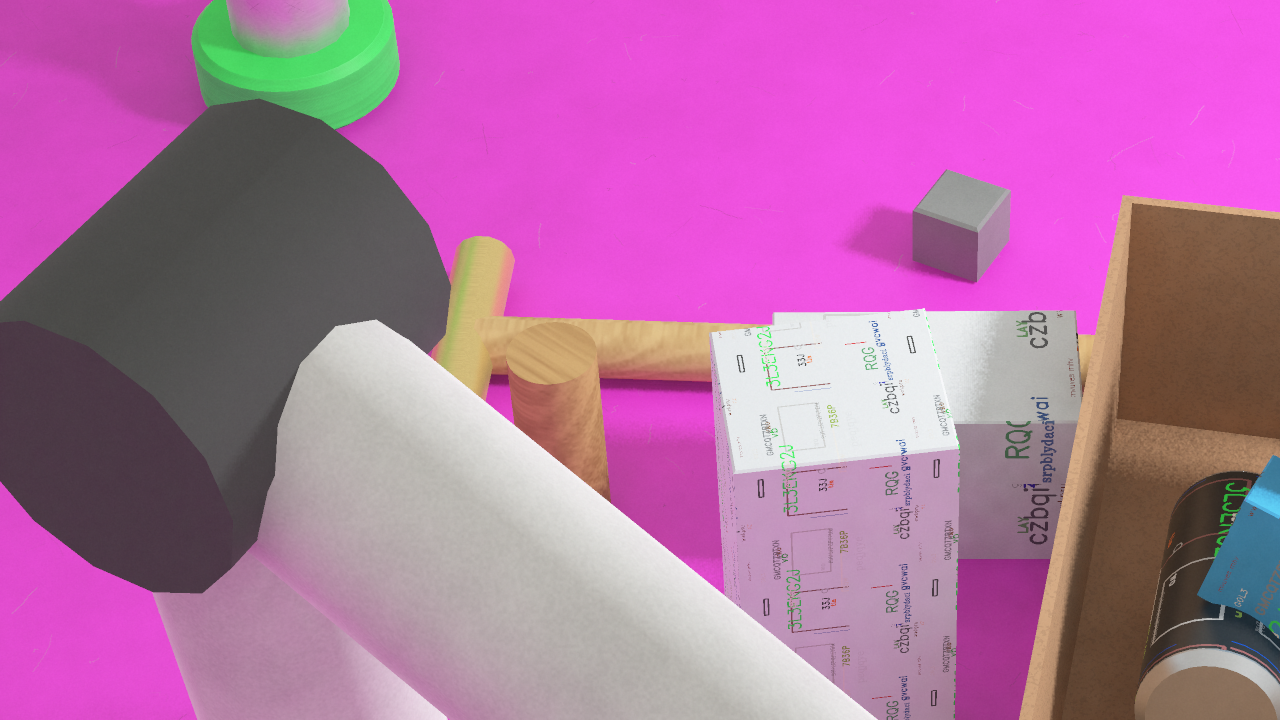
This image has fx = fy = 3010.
the block at (x=961, y=225) z distance from camera: 50.9 inches
the box at (x=844, y=502) distance from pixel (x=1045, y=661): 3.7 inches
Euclidean distance the block at (x=961, y=225) to the cylinder at (x=560, y=398): 8.9 inches
camera-to-cylinder at (x=560, y=398) distance: 45.6 inches
estimated 3D distance, pixel (x=965, y=321) to pixel (x=299, y=524): 28.5 inches
